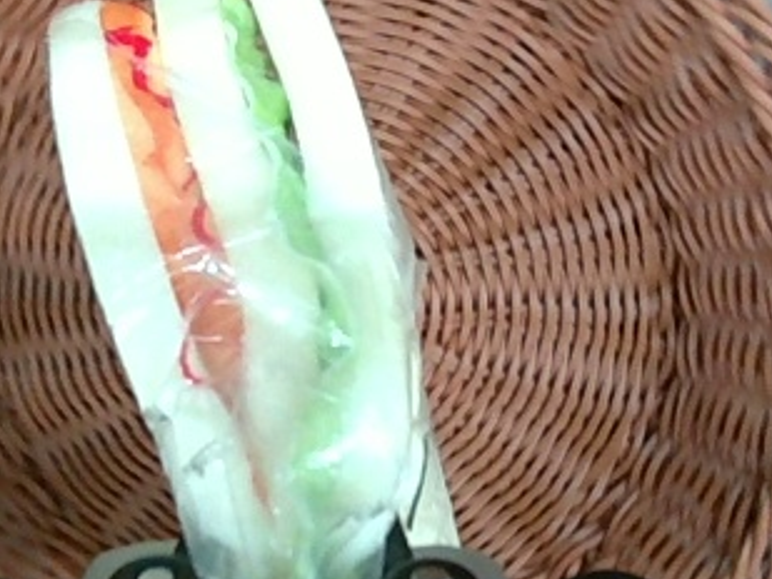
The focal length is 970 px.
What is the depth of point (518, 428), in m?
0.300
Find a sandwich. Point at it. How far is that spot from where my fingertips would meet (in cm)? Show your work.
Where the fingertips would meet: at (307, 503), depth ≈ 16.3 cm
Sandwich: at (243, 270), depth ≈ 14.2 cm
Ahead = object depth - fingertip depth = 14.2 - 16.3 = -2.1 cm
Right of the fingertips ≈ -0.8 cm
Down from the fingertips ≈ -4.1 cm
Total distance = √(ahead² + right² + down²) = √((-2.1)² + (-0.8)² + (-4.1)²) = 4.7 cm
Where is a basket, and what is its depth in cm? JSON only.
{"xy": [625, 255], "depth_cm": 29.3}
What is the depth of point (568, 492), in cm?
30.2
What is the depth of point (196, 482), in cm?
12.9
